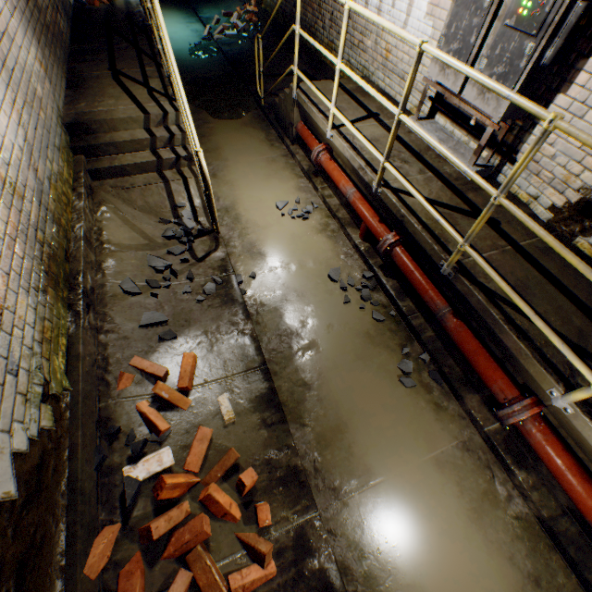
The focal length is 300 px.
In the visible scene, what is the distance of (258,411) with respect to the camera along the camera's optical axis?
8.69ft

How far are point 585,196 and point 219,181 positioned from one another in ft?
14.8

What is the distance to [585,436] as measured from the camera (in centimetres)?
195

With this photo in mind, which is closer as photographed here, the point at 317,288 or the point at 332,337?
the point at 332,337

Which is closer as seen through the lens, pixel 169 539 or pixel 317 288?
pixel 169 539

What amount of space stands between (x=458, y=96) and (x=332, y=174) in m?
1.70

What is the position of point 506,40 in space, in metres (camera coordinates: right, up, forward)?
(1.92, 2.33, 2.70)

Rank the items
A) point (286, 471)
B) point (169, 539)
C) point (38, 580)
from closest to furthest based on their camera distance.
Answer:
point (38, 580), point (169, 539), point (286, 471)

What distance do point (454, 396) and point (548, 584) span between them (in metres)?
1.39

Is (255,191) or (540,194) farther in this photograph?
(255,191)

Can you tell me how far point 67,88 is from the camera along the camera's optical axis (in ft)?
13.8

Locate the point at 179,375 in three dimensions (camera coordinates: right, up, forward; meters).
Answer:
(-1.02, -0.69, 2.59)

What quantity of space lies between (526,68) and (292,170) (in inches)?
127

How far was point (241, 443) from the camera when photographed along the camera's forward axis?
2.48 m

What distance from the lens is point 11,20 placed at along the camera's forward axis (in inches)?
117

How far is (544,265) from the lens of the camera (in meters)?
2.71

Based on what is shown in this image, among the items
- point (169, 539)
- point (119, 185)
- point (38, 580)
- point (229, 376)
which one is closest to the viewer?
point (38, 580)

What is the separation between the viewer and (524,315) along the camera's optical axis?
93.2 inches

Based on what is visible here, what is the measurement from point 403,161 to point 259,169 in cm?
246

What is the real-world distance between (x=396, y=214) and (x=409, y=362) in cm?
157

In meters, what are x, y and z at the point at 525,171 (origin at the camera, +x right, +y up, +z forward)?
(2.44, 1.32, 3.14)

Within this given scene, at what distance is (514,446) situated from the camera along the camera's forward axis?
8.55 feet

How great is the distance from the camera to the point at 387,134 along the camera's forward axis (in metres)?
3.95
